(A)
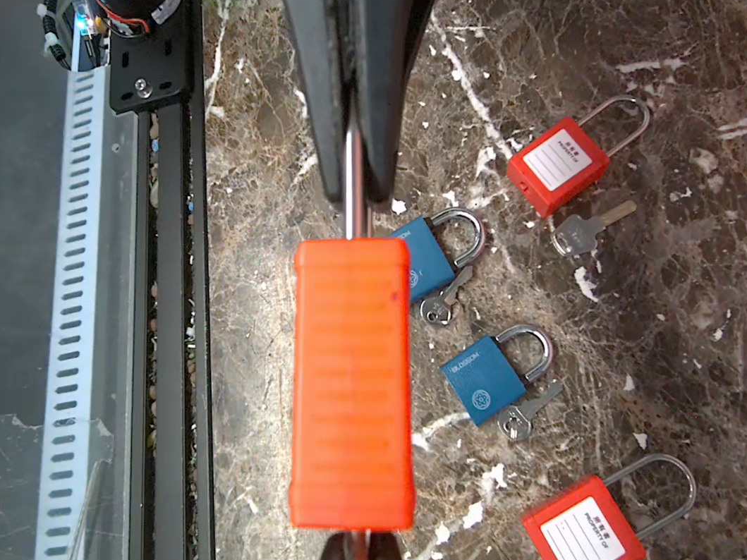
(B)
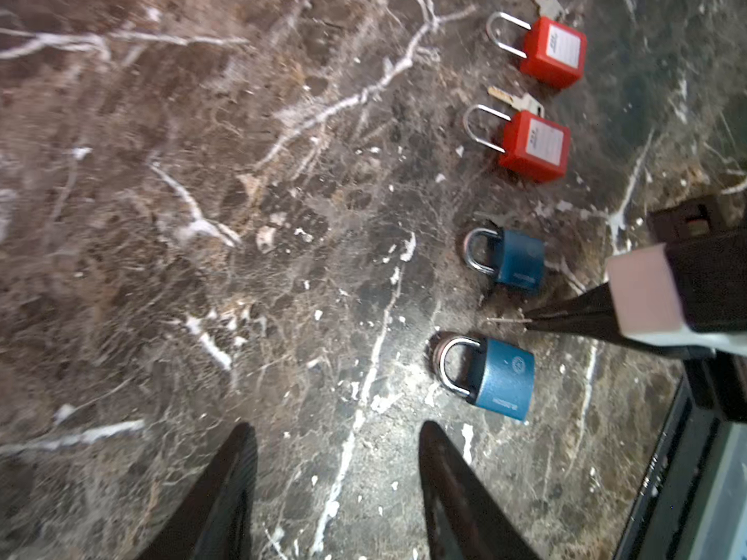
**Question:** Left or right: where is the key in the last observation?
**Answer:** right

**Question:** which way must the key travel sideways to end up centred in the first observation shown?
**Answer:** left

